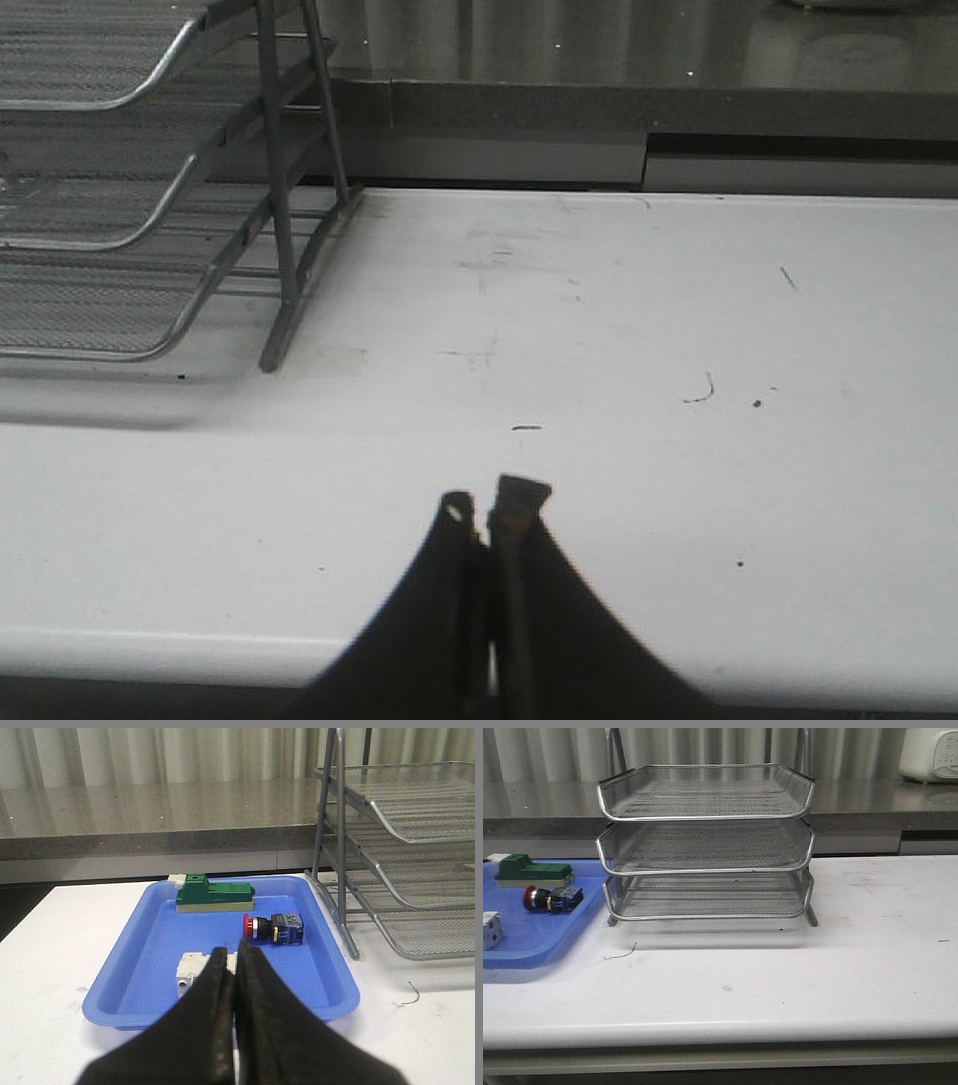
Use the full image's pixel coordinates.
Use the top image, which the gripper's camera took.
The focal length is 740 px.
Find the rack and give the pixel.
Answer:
[163, 224]

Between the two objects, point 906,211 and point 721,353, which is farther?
point 906,211

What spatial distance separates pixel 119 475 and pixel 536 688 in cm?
34.2

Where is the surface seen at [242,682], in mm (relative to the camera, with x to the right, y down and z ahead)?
(-87, 119, 280)

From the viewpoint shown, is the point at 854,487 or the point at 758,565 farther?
the point at 854,487

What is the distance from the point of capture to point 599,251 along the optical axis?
0.57 meters

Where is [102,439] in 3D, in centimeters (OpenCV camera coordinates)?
(-19.2, 4.0, 38.0)

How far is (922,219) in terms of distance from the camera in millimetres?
625

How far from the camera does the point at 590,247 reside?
0.58 metres

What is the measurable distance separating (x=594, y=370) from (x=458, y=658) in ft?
1.22

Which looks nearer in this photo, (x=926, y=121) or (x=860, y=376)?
(x=860, y=376)

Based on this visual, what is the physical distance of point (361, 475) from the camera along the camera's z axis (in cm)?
36.1

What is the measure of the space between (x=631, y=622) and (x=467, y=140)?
0.47m

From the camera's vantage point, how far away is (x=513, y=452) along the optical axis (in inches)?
14.82

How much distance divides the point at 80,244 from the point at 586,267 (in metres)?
0.34

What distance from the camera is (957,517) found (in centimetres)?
34.1

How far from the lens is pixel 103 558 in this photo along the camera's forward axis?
0.32 m

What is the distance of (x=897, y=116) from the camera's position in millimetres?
612
